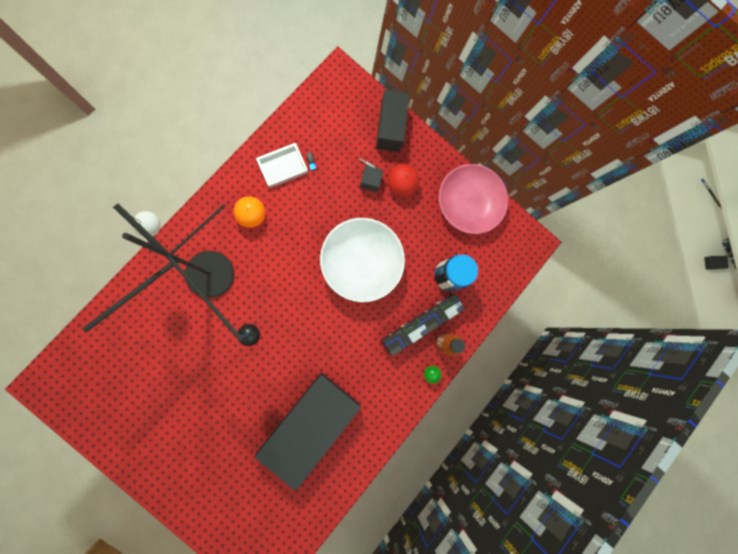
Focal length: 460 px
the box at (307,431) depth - 0.956 m
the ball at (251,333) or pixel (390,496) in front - the ball at (251,333)
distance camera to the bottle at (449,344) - 0.962 m
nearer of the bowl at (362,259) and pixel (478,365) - the bowl at (362,259)
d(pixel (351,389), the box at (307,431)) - 0.135 m
